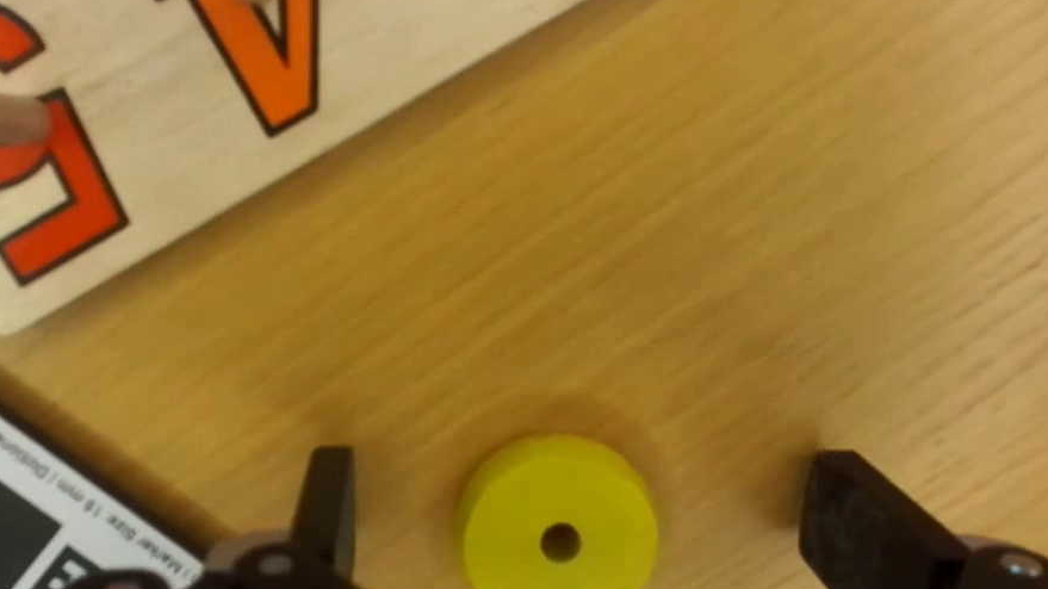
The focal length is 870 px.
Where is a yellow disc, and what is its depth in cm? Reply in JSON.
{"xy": [554, 519], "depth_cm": 15.6}
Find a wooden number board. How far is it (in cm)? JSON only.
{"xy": [200, 86], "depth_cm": 13.3}
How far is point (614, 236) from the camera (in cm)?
14.9
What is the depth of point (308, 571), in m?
0.114
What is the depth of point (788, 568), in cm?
16.8
